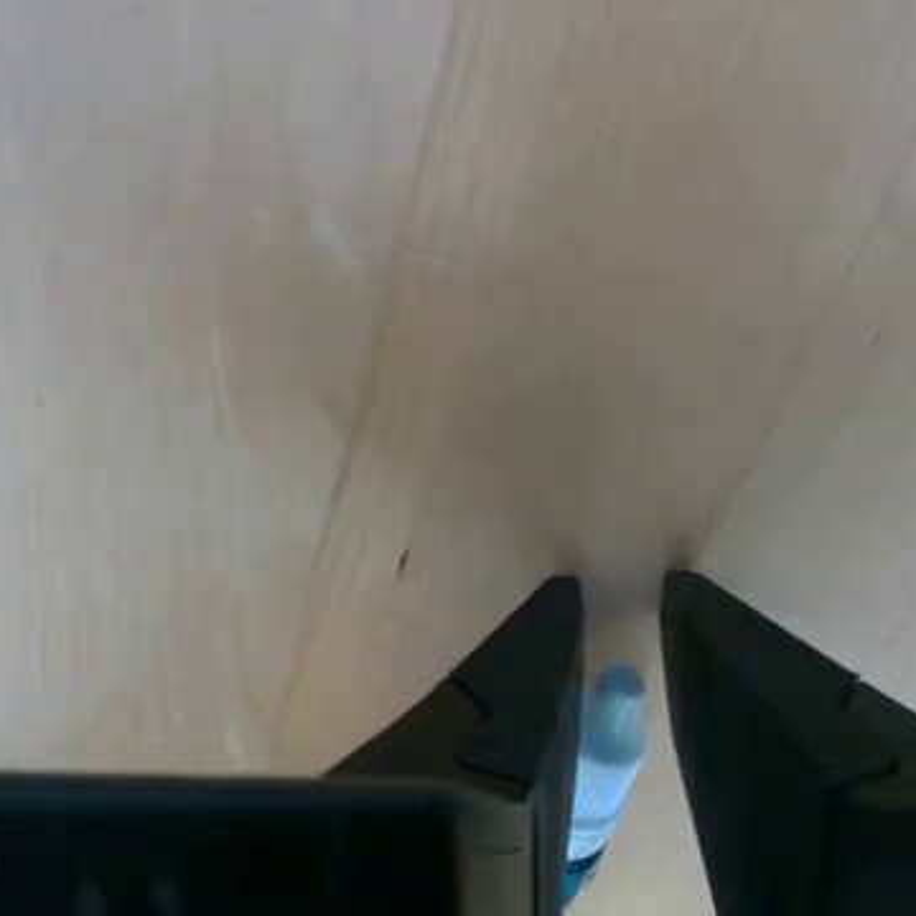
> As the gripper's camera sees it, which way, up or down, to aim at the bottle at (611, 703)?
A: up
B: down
B
